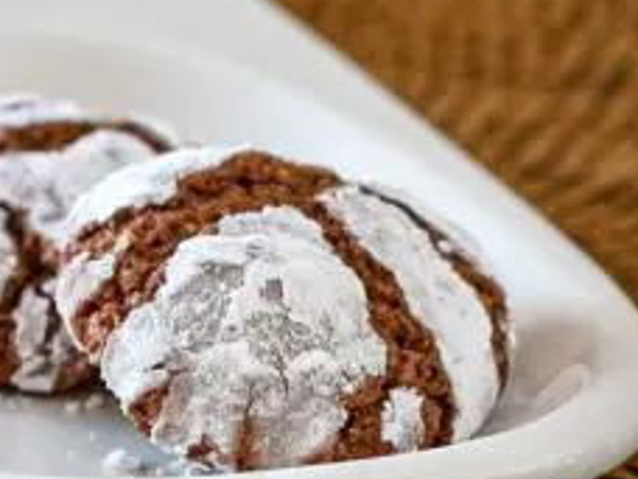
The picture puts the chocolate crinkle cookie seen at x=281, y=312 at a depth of 365 mm.
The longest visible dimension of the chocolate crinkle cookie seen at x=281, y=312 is 48 mm.
